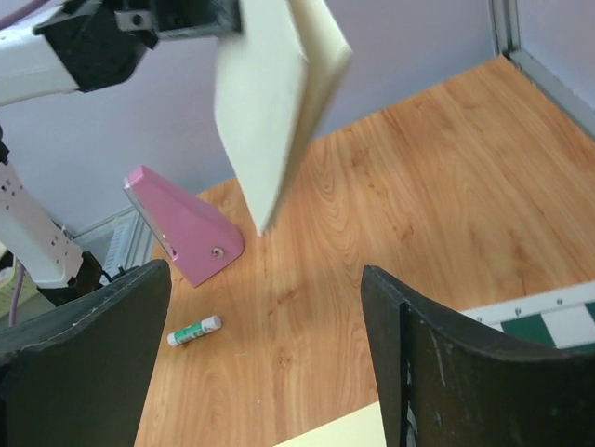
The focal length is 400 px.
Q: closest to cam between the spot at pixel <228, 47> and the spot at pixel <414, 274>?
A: The spot at pixel <228, 47>.
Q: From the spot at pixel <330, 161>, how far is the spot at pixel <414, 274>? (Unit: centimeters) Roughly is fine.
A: 28 cm.
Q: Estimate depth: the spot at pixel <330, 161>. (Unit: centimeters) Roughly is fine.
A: 70 cm.
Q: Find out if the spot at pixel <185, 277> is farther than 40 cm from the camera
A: Yes.
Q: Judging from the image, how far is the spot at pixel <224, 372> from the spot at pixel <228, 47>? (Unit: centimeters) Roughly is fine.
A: 44 cm.
